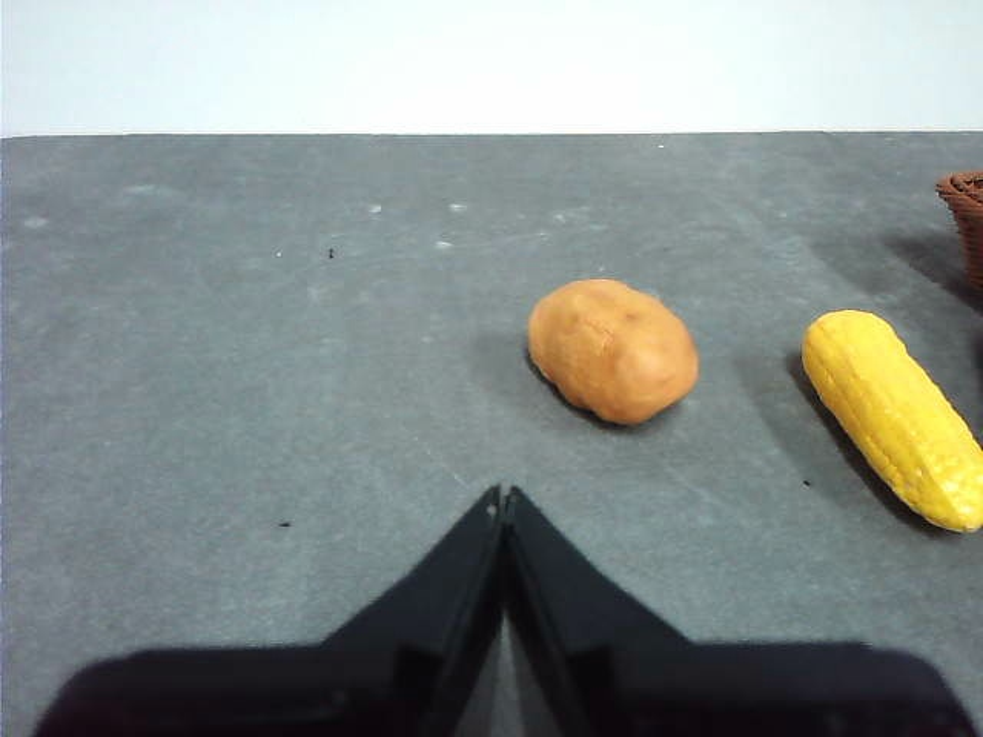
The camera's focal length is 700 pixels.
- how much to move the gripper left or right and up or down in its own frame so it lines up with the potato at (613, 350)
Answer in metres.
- 0.048m to the right, 0.026m down
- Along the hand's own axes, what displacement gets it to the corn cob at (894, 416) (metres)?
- 0.161m to the right, 0.047m down, 0.148m forward
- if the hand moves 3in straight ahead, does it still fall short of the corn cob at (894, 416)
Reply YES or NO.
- YES
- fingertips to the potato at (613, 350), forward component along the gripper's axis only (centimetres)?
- 16.9cm
